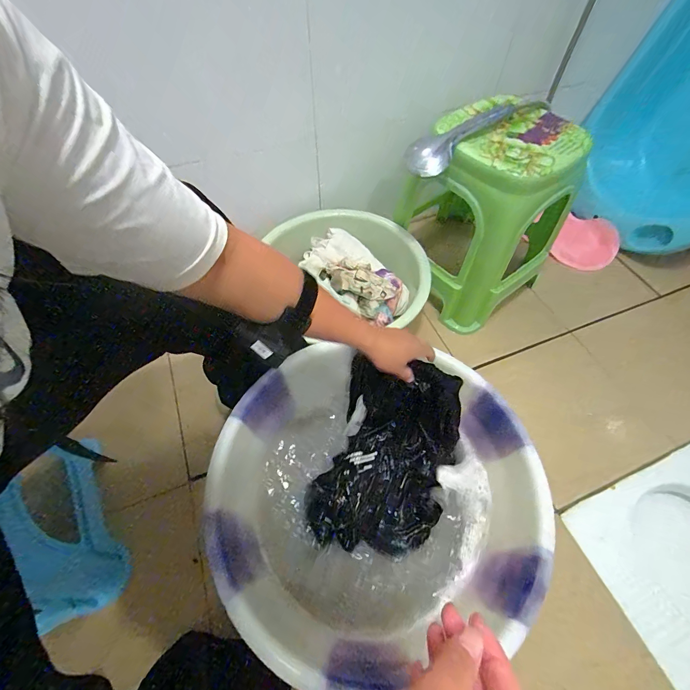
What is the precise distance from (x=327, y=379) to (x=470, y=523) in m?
0.33

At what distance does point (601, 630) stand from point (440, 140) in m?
0.83

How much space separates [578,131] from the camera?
2.027 feet

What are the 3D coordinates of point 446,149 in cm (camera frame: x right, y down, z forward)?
(17.5, -33.8, 59.2)

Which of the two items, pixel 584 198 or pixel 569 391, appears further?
pixel 584 198

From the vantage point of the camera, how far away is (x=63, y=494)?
52.4 centimetres

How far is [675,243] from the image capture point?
933 millimetres

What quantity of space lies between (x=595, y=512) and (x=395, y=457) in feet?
1.22

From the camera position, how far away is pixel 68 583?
0.48 m

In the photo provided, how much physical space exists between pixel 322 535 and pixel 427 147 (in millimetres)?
684

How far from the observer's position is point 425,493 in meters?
0.56

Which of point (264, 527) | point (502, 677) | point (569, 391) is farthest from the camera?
point (569, 391)

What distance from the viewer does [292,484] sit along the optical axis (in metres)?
0.58

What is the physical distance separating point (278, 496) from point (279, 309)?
0.36m

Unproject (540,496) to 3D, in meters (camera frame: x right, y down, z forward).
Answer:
(0.264, 0.204, 0.464)

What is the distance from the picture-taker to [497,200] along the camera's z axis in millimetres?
587

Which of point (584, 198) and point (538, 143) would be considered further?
point (584, 198)

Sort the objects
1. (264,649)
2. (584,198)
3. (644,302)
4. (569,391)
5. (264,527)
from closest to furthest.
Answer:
(264,649) < (264,527) < (569,391) < (644,302) < (584,198)

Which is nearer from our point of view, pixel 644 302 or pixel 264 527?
pixel 264 527

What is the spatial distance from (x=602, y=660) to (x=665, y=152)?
103.5 centimetres

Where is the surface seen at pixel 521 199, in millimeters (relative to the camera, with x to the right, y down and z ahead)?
(295, -242, 572)

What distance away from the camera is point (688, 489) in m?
0.64

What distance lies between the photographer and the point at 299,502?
0.57m
